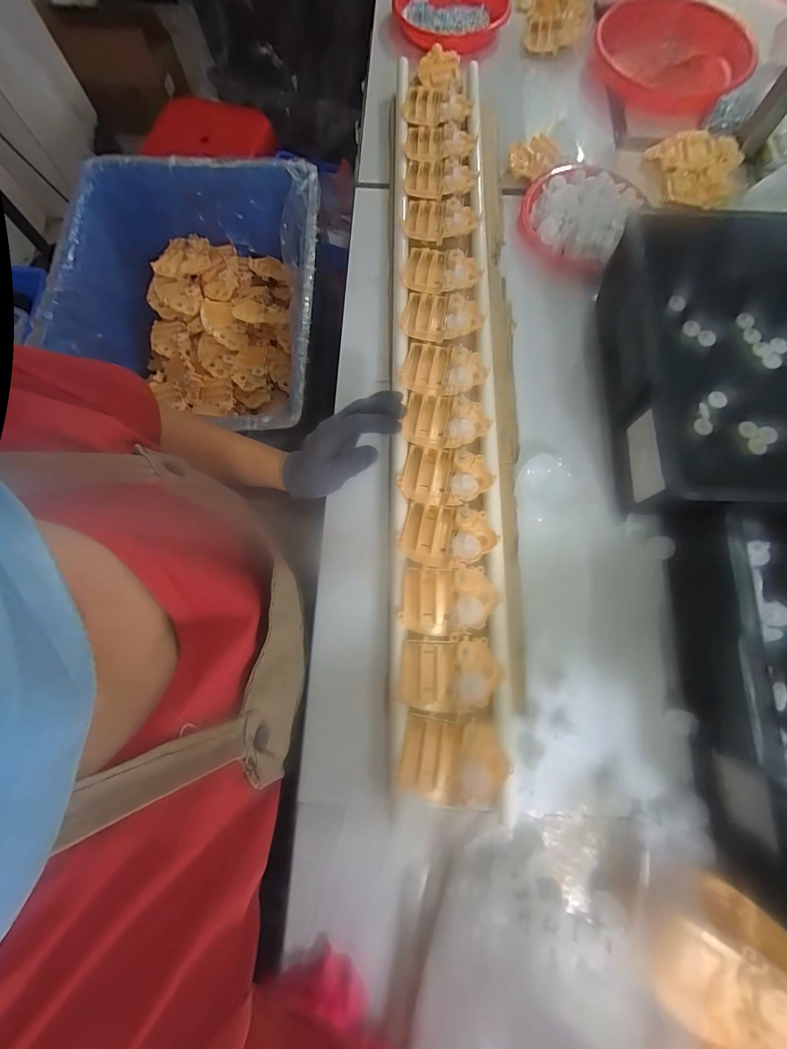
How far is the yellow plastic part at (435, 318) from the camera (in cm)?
46.4
